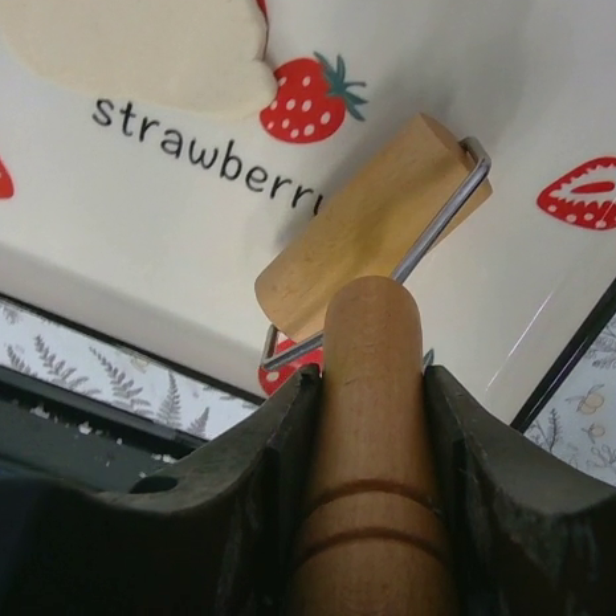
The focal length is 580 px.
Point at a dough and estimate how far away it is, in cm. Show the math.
Location: (146, 40)
Edges: (12, 49), (264, 49)
Size in the image = 264 - 12 = 252 px
Actual size ≈ 10.2 cm
Depth = focal length · actual size / size in the image = 580 · 10.2 / 252 = 23.5 cm
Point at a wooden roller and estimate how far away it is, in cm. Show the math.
Location: (353, 244)
Edges: (276, 326), (454, 136)
Size in the image = √((454 - 276)² + (326 - 136)²) = 260 px
Actual size ≈ 9.9 cm
Depth = focal length · actual size / size in the image = 580 · 9.9 / 260 = 22.1 cm
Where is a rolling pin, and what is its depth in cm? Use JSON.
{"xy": [372, 566], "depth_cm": 9.0}
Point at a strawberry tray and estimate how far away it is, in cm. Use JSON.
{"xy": [107, 205], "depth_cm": 25.8}
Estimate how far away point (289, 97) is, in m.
0.228
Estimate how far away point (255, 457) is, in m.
0.086
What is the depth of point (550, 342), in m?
0.269
